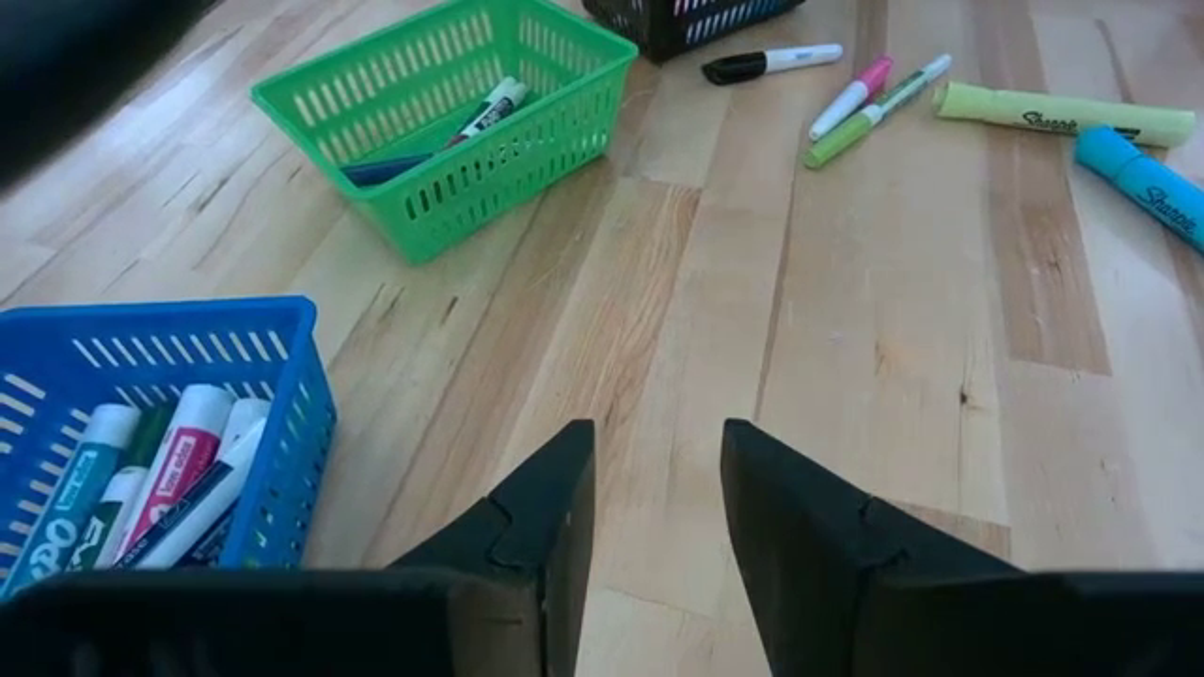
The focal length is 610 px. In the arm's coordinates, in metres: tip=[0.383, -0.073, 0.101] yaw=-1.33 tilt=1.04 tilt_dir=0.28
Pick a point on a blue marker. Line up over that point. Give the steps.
Blue marker: at (1163, 194)
Where the gripper would land: (661, 621)
Gap right in the picture ≈ 0.240 m
Gap up in the picture ≈ 0.175 m
Picture right, in the arm's axes = (cos(yaw), sin(yaw)) = (cos(-1.33), sin(-1.33)) = (0.238, -0.971)
Picture up, in the arm's axes = (-sin(yaw), cos(yaw)) = (0.971, 0.238)
Move = gap right × picture right + gap up × picture up = 0.240 × (0.238, -0.971) + 0.175 × (0.971, 0.238) = (0.227, -0.191) m
Goal = tip + move = (0.383, -0.073) + (0.227, -0.191) = (0.610, -0.264) m
Length of the move = √(0.227² + (-0.191)²) = 0.297 m
Lined up before moving (within 0.02 m)? 0.297 ≥ 0.02, so no
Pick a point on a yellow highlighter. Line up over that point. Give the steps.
Yellow highlighter: at (1152, 125)
Where the gripper would land: (661, 621)
Gap right in the picture ≈ 0.261 m
Gap up in the picture ≈ 0.226 m
Picture right, in the arm's axes = (cos(yaw), sin(yaw)) = (cos(-1.33), sin(-1.33)) = (0.238, -0.971)
Picture up, in the arm's axes = (-sin(yaw), cos(yaw)) = (0.971, 0.238)
Move = gap right × picture right + gap up × picture up = 0.261 × (0.238, -0.971) + 0.226 × (0.971, 0.238) = (0.282, -0.200) m
Goal = tip + move = (0.383, -0.073) + (0.282, -0.200) = (0.665, -0.273) m
Length of the move = √(0.282² + (-0.200)²) = 0.346 m
Lined up before moving (within 0.02 m)? 0.346 ≥ 0.02, so no
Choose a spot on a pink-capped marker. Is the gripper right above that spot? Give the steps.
Pink-capped marker: at (868, 85)
Where the gripper would land: (661, 621)
Gap right in the picture ≈ 0.131 m
Gap up in the picture ≈ 0.273 m
Picture right, in the arm's axes = (cos(yaw), sin(yaw)) = (cos(-1.33), sin(-1.33)) = (0.238, -0.971)
Picture up, in the arm's axes = (-sin(yaw), cos(yaw)) = (0.971, 0.238)
Move = gap right × picture right + gap up × picture up = 0.131 × (0.238, -0.971) + 0.273 × (0.971, 0.238) = (0.296, -0.062) m
Goal = tip + move = (0.383, -0.073) + (0.296, -0.062) = (0.679, -0.135) m
Length of the move = √(0.296² + (-0.062)²) = 0.302 m
Lined up (within 0.02 m)? 0.302 ≥ 0.02, so no
